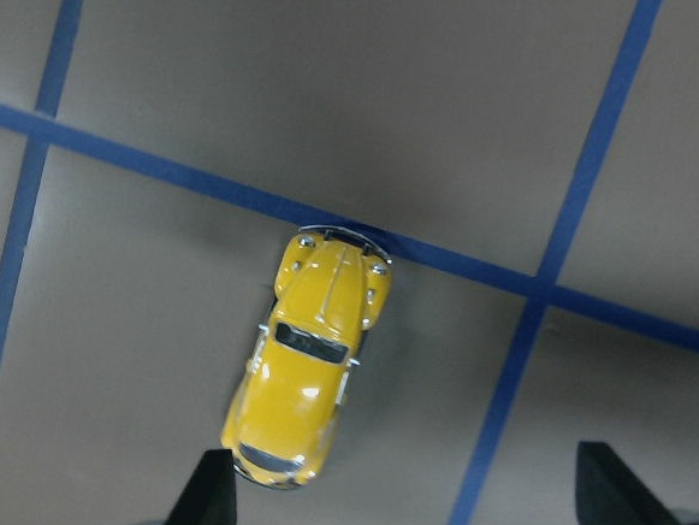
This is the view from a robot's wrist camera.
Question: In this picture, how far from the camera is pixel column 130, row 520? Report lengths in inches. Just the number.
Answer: 10.8

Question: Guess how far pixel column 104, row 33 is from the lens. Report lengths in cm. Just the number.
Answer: 23.8

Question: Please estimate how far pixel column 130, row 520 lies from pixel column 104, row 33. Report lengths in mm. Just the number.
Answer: 227

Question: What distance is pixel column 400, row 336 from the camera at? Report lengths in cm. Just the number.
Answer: 25.2

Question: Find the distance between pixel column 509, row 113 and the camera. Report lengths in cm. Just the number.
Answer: 23.4

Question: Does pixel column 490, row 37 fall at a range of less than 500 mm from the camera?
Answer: Yes

